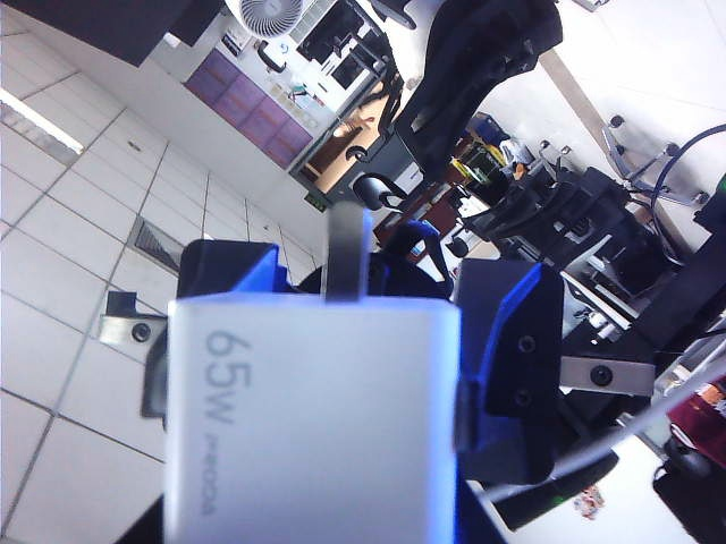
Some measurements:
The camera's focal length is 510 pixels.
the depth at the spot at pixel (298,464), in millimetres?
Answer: 71 mm
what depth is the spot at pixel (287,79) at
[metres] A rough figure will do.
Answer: 5.91 m
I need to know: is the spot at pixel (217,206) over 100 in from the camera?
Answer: yes
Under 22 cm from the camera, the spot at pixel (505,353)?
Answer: yes
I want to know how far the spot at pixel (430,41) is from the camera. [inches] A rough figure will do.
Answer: 66 in
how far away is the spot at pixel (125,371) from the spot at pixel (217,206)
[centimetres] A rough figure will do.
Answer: 316 cm
